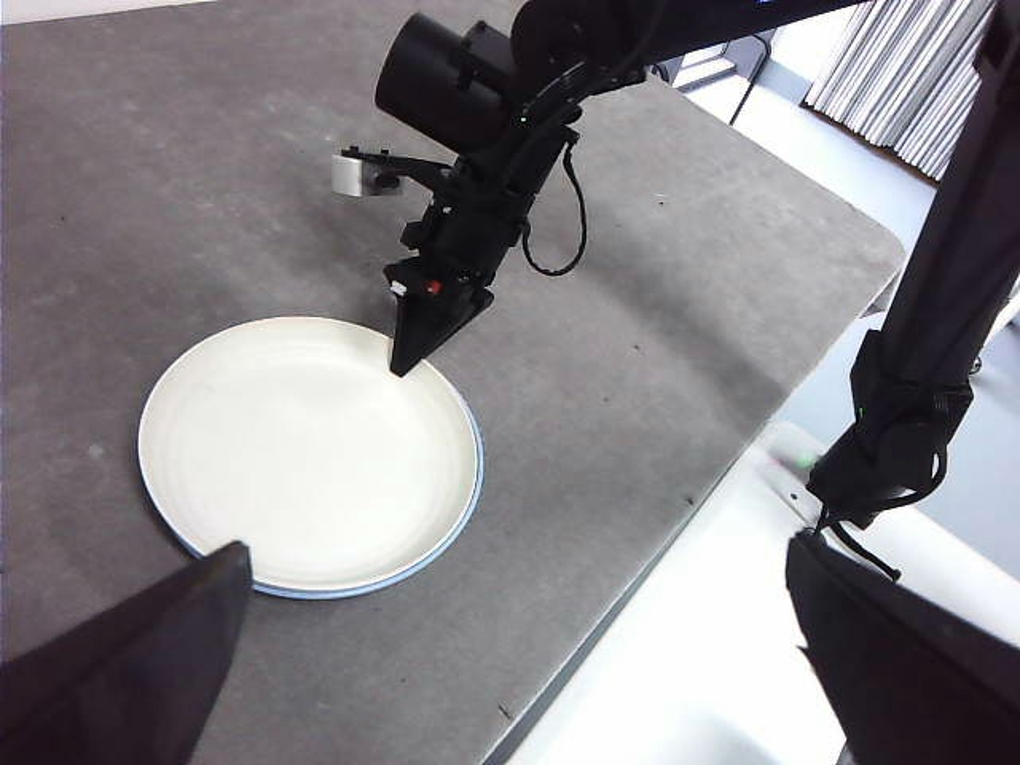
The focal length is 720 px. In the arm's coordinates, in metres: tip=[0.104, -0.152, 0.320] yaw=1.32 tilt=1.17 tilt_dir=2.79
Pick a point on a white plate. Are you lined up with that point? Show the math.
White plate: pixel (303, 455)
Where the gripper would land if it went straight down: below the picture
Error right in the picture ≈ -0.080 m
Error up in the picture ≈ 0.242 m
Picture right, in the arm's axes = (cos(yaw), sin(yaw)) = (cos(1.32), sin(1.32)) = (0.248, 0.969)
Picture up, in the arm's axes = (-sin(yaw), cos(yaw)) = (-0.969, 0.248)
Move = error right · picture right + error up · picture up = -0.080 · (0.248, 0.969) + 0.242 · (-0.969, 0.248) = (-0.254, -0.018) m
New position = tip + move = (0.104, -0.152) + (-0.254, -0.018) = (-0.150, -0.170) m
Distance to move = √((-0.254)² + (-0.018)²) = 0.255 m
Lined up (within 0.02 m)? 0.255 ≥ 0.02, so no
